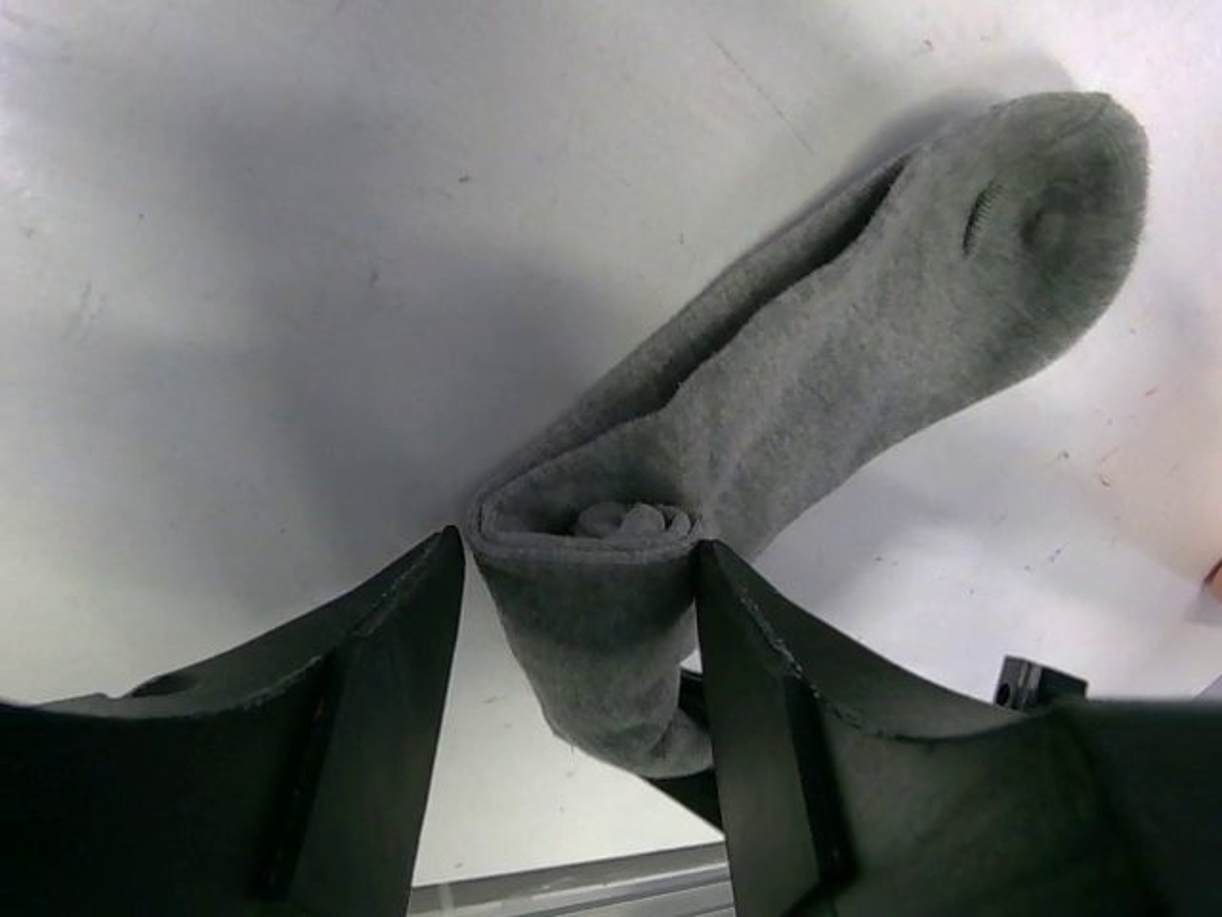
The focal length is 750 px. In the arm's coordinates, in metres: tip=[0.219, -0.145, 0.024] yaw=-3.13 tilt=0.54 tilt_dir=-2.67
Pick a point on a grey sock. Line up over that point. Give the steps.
Grey sock: at (951, 272)
Going straight down, the gripper lands at: (578, 552)
Offset right in the image ≈ 0.095 m
Offset up in the image ≈ 0.039 m
Image right, in the arm's axes = (cos(yaw), sin(yaw)) = (cos(-3.13), sin(-3.13)) = (-1.000, -0.012)
Image up, in the arm's axes = (-sin(yaw), cos(yaw)) = (0.012, -1.000)
Move = offset right · image right + offset up · image up = 0.095 · (-1.000, -0.012) + 0.039 · (0.012, -1.000) = (-0.095, -0.040) m
Goal = tip + move = (0.219, -0.145) + (-0.095, -0.040) = (0.124, -0.185) m
Length of the move = √((-0.095)² + (-0.040)²) = 0.103 m
Lined up before moving (within 0.02 m)? 0.103 ≥ 0.02, so no
